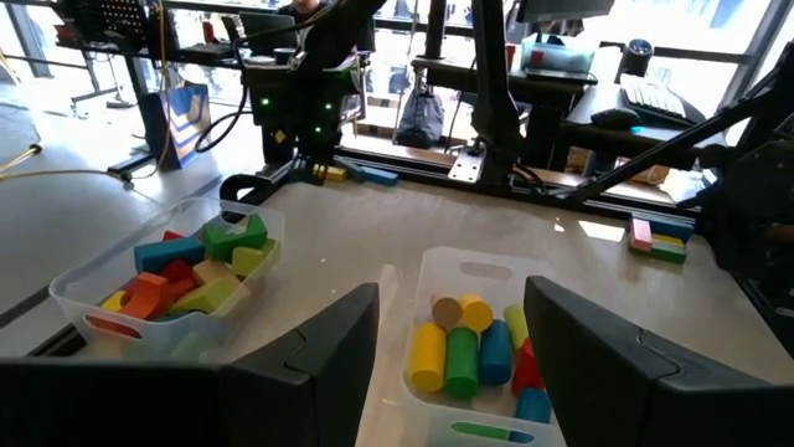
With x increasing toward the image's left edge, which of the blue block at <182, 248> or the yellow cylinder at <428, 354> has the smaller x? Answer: the yellow cylinder
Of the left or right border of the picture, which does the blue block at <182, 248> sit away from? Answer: right
